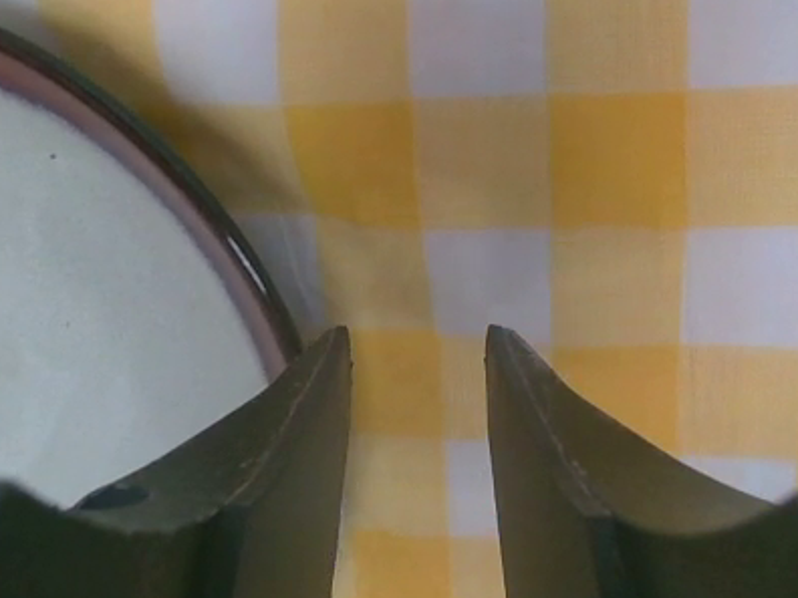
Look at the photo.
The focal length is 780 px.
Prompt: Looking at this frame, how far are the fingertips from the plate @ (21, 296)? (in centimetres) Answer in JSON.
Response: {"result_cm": 10.1}

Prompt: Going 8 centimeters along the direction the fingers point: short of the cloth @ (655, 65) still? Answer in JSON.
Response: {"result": false}

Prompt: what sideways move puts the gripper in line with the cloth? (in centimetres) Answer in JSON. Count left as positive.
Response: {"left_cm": -4.3}

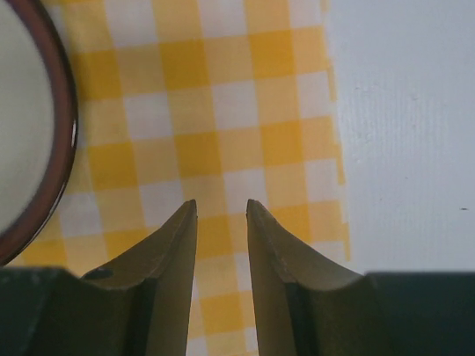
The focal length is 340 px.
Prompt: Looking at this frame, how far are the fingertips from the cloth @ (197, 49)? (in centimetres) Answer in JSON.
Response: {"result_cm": 9.7}

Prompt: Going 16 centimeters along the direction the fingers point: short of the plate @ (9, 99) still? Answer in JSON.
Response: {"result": false}

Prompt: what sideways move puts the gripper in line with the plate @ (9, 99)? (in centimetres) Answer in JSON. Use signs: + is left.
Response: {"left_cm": 11.8}

